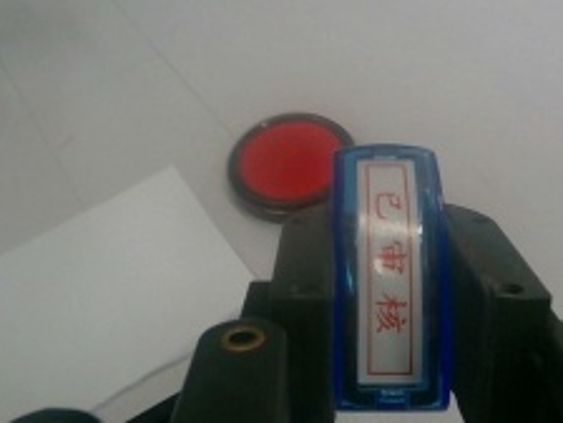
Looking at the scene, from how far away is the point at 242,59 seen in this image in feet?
1.212

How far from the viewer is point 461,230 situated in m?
0.092

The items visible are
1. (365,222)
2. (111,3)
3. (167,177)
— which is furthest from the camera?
(111,3)

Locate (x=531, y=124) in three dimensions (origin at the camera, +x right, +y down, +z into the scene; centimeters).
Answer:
(14.1, -4.9, 29.5)

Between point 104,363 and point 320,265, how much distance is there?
0.197m

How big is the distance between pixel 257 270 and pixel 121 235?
0.258 feet

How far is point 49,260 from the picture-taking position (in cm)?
29.4

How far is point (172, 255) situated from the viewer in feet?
0.926

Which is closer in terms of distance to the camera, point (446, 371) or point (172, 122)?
point (446, 371)

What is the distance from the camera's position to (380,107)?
323 mm

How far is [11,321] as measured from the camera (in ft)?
0.904

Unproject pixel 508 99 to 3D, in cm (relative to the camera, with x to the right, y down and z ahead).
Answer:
(13.4, -6.6, 31.0)

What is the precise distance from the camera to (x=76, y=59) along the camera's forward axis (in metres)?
0.396

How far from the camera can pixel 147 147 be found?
13.12 inches

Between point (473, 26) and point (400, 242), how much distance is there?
1.018 feet

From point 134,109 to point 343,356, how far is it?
297 millimetres

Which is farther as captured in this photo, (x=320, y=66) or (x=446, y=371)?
(x=320, y=66)

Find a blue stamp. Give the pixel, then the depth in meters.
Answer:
(390, 275), 0.092 meters
